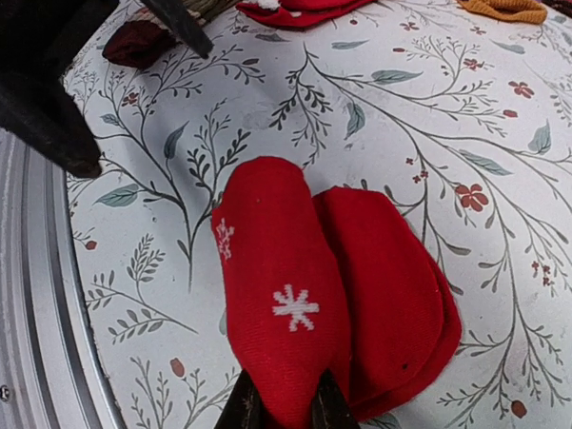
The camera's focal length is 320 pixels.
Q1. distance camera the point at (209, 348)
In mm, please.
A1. 121 mm

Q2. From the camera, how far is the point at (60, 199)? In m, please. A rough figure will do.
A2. 0.18 m

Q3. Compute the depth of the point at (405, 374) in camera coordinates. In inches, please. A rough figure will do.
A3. 3 in

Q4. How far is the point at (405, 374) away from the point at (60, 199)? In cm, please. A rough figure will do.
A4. 22 cm

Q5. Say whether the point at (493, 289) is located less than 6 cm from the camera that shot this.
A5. nope

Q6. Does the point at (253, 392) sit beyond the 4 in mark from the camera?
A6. nope

